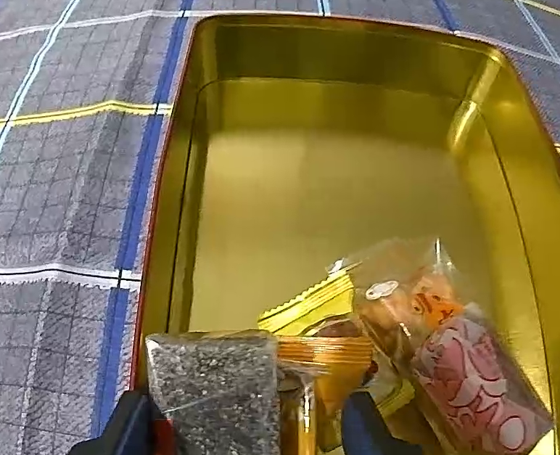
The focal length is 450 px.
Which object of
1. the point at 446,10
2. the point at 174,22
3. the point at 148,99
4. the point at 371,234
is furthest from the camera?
the point at 446,10

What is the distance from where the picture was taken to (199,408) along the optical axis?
110mm

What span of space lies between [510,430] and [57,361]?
0.177 metres

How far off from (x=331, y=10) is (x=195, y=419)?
0.305 metres

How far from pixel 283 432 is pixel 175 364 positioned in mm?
41

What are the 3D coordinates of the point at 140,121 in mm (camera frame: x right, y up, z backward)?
(-78, 62, -242)

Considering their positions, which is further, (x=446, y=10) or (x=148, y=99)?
(x=446, y=10)

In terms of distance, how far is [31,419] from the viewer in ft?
0.504

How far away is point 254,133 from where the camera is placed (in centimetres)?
23.9

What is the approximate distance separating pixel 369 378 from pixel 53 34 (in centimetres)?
32.6

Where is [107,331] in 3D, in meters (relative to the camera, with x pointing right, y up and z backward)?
(-0.074, -0.044, -0.178)

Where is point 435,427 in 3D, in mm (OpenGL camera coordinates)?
(62, -75, -153)

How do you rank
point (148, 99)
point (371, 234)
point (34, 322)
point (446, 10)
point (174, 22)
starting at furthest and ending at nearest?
point (446, 10)
point (174, 22)
point (148, 99)
point (371, 234)
point (34, 322)

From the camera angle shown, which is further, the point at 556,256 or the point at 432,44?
the point at 432,44

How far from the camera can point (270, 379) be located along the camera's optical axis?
0.374 feet

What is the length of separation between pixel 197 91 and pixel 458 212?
0.148m

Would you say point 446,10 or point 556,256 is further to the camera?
point 446,10

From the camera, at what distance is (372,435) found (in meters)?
0.091

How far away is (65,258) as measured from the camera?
19.3 centimetres

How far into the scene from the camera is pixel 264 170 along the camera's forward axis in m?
0.227

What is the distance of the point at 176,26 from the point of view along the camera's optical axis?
0.294 meters

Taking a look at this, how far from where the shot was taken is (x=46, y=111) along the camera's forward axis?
0.248 metres

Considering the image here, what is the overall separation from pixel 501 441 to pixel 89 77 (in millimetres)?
294
